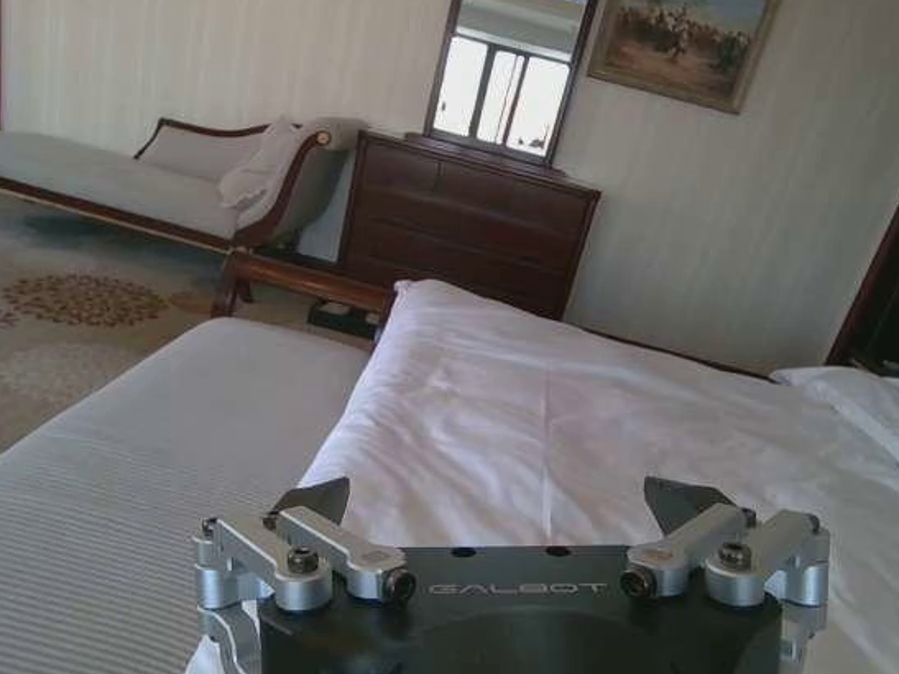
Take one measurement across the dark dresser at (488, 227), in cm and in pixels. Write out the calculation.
True span ≈ 112.6 cm
Edge pixels: (351, 201), (582, 245)
Apparent span = sqrt((582 - 351)^2 + (245 - 201)^2) = 235 px
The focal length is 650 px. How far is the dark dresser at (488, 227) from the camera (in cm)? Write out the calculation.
Distance from the camera = focal length * true span / apparent span = 650 * 112.6 / 235 = 311.4 cm
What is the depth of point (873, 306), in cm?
340.2
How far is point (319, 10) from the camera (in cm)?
329.1
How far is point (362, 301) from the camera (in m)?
1.702
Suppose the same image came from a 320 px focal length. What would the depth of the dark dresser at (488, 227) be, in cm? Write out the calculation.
Distance from the camera = focal length * true span / apparent span = 320 * 112.6 / 235 = 153.3 cm
